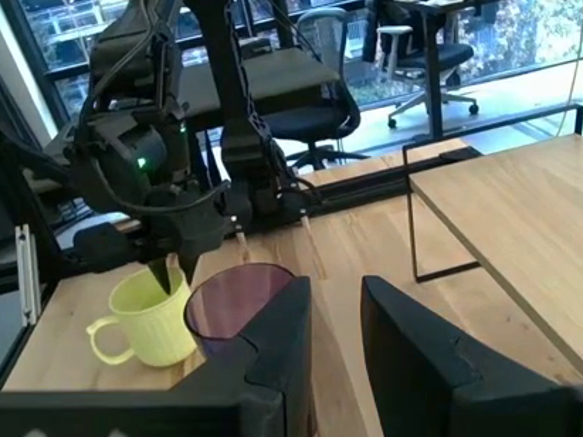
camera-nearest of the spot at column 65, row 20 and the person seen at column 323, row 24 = person not visible
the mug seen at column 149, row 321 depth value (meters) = 0.5
